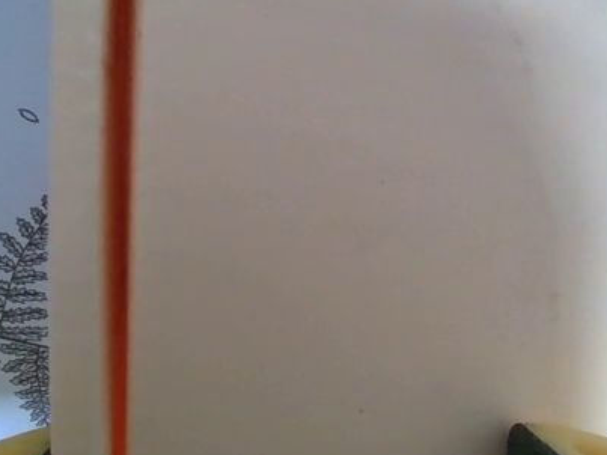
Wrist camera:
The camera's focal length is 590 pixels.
Depth estimate for the surface at (402, 103), please. I need it in inches. 3.5
How far is the surface at (440, 247) from me, looking through this camera (inches)? 3.5
What depth does the camera see the surface at (466, 439) at (inches)? 3.8
distance camera the surface at (201, 366)
I need it in inches. 3.3
From where this photo was taken, how far away is the surface at (18, 2) (inches)? 3.7
The surface at (478, 354) — depth (inches)? 3.7
